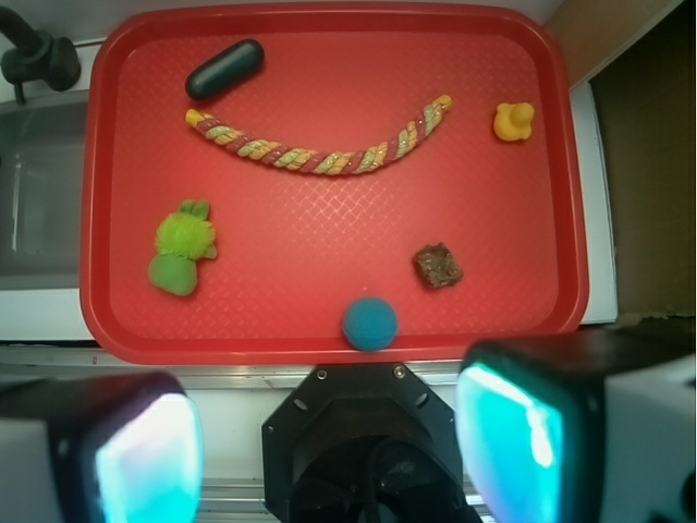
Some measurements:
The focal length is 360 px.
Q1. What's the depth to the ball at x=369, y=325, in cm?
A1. 26.9 centimetres

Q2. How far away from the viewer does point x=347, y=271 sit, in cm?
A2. 29.5 centimetres

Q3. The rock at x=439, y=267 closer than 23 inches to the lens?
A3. yes

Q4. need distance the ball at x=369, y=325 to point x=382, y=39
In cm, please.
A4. 25.0 centimetres

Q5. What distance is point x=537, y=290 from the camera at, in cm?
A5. 29.3 centimetres

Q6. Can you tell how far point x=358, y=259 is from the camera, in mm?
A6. 296 millimetres

